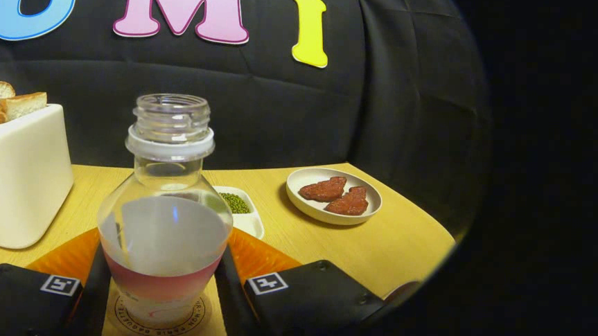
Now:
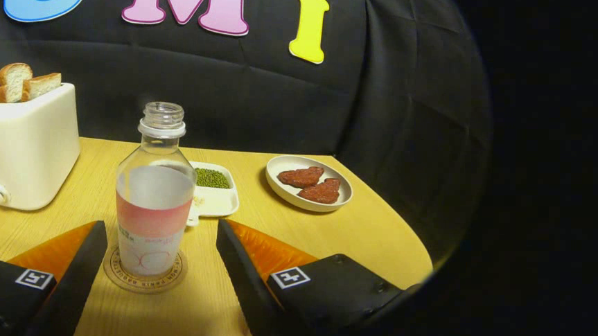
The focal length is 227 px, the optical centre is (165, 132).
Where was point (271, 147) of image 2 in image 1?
[284, 161]
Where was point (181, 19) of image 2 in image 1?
[177, 30]
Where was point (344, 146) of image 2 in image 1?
[356, 151]
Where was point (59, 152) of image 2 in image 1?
[46, 181]
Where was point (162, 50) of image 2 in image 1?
[159, 64]
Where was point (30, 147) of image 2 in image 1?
[7, 177]
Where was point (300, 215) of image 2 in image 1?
[331, 232]
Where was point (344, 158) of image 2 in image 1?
[359, 163]
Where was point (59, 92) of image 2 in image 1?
[43, 113]
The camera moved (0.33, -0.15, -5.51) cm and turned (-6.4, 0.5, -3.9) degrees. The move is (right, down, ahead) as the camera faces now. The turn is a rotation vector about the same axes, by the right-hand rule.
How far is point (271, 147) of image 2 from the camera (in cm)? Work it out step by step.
Same point in image 1: (284, 161)
Lens distortion: too large to triangulate
Estimated depth ≈ 72.2 cm
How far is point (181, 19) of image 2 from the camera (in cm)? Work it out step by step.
Same point in image 1: (177, 30)
Lens distortion: too large to triangulate
Estimated depth ≈ 51.8 cm
